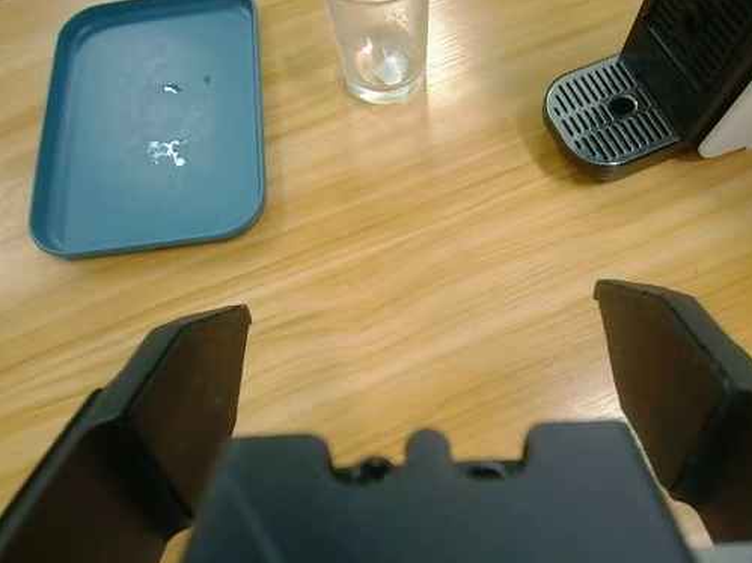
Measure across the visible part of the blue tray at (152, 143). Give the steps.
Real size ≈ 17.0 cm
Edges: (43, 127), (261, 116)
Size in the image = √((261 − 43)² + (127 − 116)²) = 218 px
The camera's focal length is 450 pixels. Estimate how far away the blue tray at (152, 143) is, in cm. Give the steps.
Distance from the camera = focal length × real size ÷ size in the image = 450 × 17.0 ÷ 218 = 35.1 cm
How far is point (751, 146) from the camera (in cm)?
33.2
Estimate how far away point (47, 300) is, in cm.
31.1
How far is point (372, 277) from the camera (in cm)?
31.2
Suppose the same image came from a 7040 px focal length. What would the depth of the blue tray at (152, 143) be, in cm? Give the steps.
Distance from the camera = focal length × real size ÷ size in the image = 7040 × 17.0 ÷ 218 = 549.0 cm
